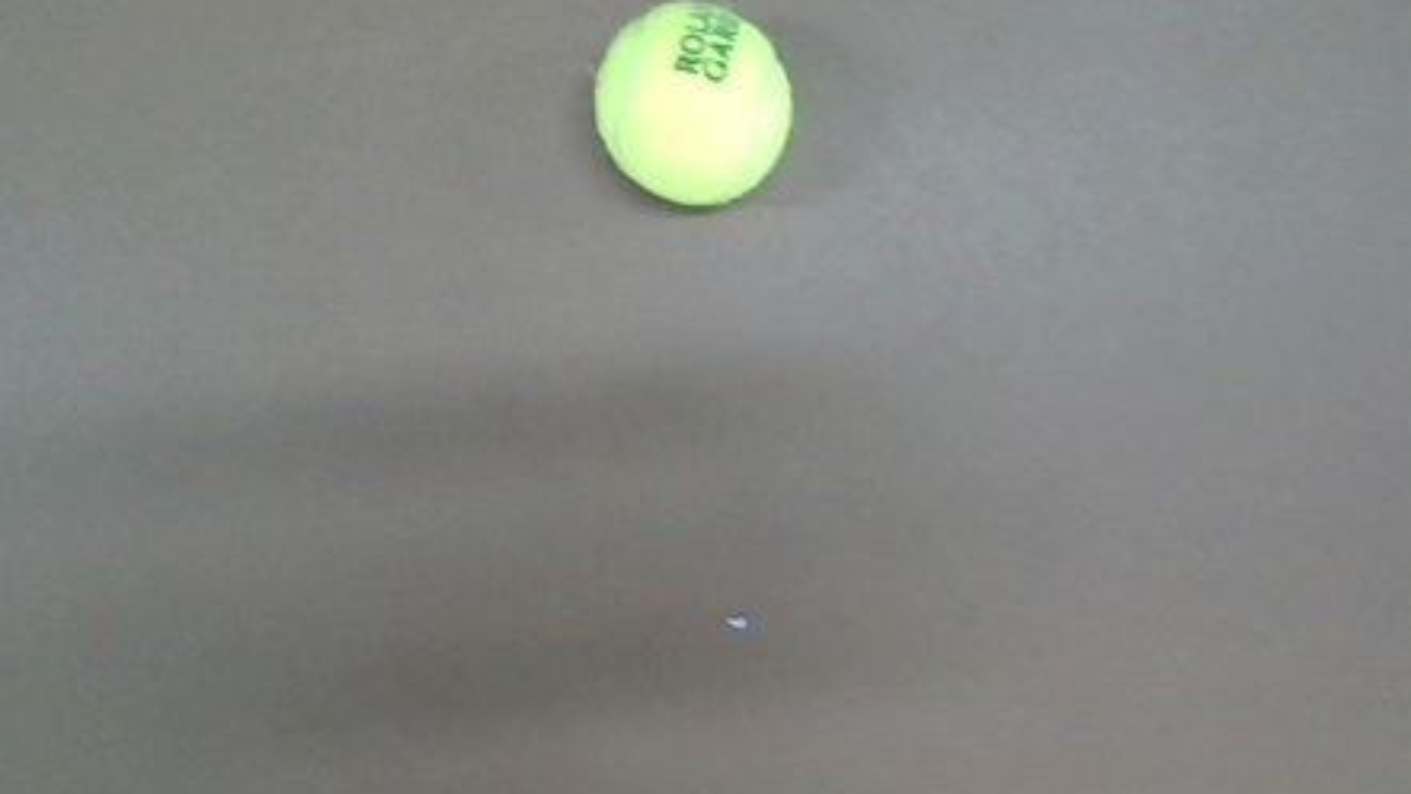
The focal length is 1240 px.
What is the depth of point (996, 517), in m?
0.506
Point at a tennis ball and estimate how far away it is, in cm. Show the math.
Position in the image: (692, 81)
Endpoints: (622, 30), (767, 175)
Span in pixels = sqrt((767 - 622)**2 + (175 - 30)**2) = 205 px
True span ~ 6.7 cm
Depth = focal length * true span / span in pixels = 1240 * 6.7 / 205 = 40.5 cm
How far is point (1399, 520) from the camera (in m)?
0.515
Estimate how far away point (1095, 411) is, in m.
0.499
